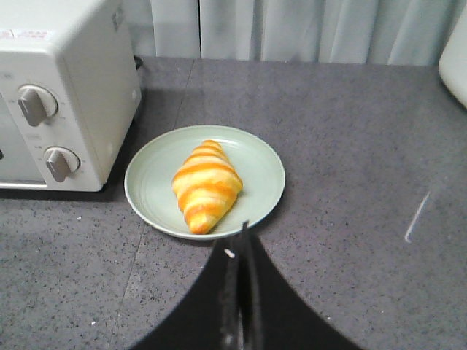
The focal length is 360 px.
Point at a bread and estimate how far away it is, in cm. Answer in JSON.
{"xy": [206, 184], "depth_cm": 40.4}
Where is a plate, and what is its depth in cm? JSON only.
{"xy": [153, 167], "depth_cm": 47.4}
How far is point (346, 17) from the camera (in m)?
0.661
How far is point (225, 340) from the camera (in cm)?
6.3
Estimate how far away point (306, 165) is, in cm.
49.8
